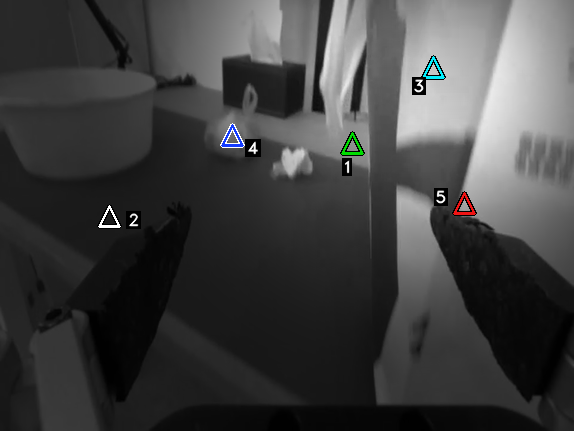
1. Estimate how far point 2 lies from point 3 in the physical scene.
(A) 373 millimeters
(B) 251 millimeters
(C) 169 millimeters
A
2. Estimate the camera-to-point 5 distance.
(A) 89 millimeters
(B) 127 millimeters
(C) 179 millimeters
B
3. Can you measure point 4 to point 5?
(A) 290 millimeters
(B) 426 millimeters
B
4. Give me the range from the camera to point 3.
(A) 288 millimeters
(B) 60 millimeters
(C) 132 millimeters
C
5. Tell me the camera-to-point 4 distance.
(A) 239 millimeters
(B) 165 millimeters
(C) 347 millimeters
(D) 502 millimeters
D
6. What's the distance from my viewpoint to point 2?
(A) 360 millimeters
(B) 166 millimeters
A
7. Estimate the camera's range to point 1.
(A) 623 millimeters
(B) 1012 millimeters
A
